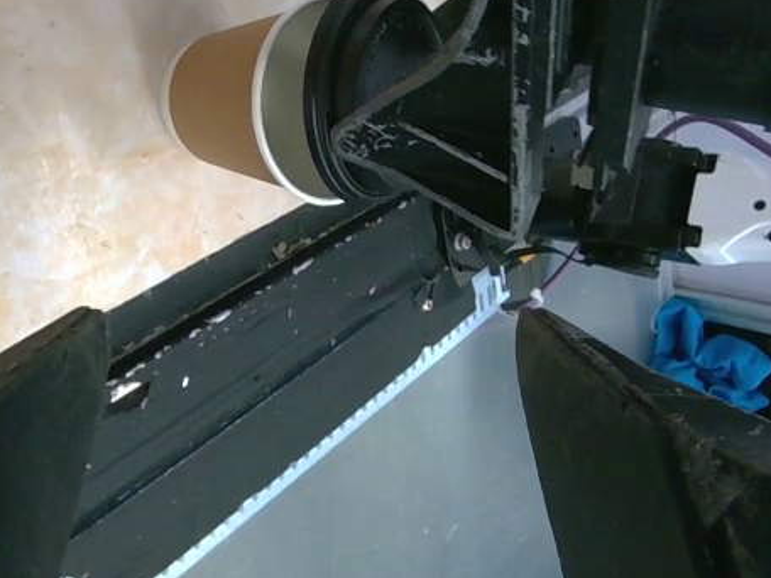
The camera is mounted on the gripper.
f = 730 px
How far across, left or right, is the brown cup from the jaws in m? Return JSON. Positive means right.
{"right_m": -0.03}
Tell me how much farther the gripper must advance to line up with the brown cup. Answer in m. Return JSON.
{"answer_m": 0.15}
